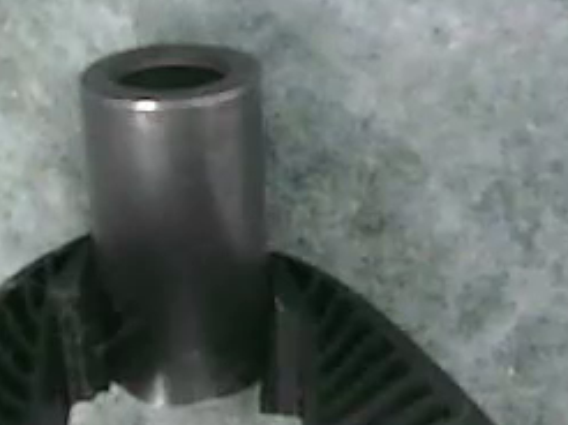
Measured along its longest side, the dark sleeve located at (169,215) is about 0.038 metres.
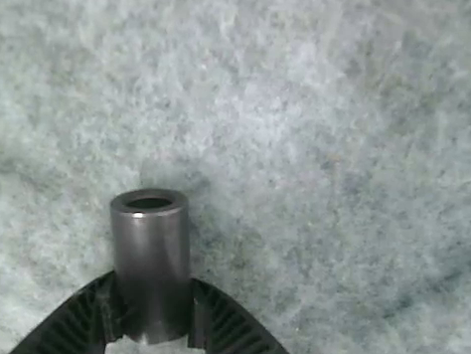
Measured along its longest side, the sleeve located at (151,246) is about 0.039 metres.
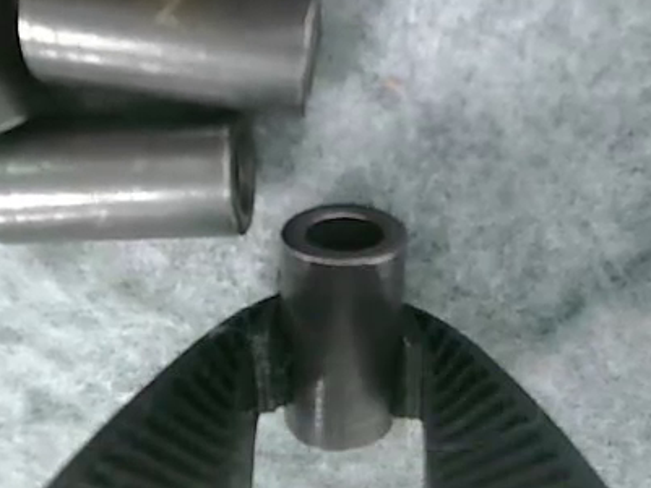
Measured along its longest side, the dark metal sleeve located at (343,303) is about 0.038 metres.
